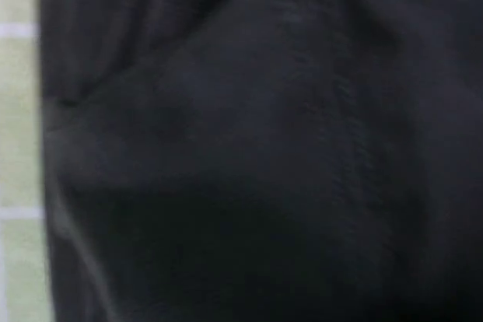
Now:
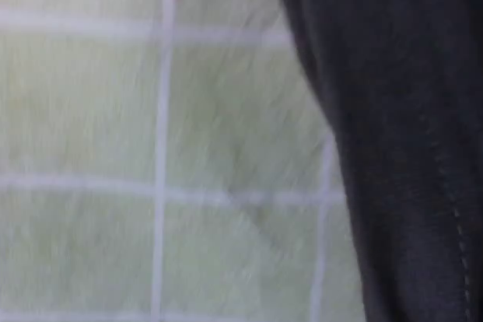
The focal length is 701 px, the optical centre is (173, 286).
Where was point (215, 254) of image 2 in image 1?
out of view
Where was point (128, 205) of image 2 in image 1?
out of view
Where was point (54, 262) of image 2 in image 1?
out of view
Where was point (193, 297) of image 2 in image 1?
out of view
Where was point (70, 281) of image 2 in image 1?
out of view
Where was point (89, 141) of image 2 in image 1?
out of view
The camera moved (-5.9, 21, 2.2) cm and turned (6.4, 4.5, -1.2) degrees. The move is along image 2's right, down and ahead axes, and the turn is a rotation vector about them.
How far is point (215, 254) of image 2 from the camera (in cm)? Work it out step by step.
Same point in image 1: out of view, so can't triangulate
Estimated depth ≈ 21.5 cm
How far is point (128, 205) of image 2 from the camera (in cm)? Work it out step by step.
Same point in image 1: out of view, so can't triangulate
Estimated depth ≈ 20.8 cm
